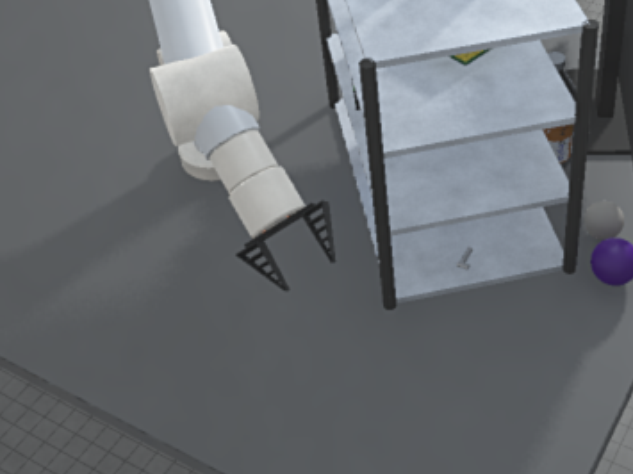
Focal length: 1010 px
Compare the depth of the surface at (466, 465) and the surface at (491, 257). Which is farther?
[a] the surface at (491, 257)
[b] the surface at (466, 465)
[a]
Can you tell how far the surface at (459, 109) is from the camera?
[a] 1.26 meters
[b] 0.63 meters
[a]
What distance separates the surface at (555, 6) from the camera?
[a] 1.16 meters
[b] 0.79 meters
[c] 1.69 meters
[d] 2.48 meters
[a]
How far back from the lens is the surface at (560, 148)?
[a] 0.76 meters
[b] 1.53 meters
[b]
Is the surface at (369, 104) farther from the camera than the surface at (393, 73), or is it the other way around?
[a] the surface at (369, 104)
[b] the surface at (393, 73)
[b]
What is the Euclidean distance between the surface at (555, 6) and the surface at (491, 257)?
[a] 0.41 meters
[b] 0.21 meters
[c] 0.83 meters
[a]
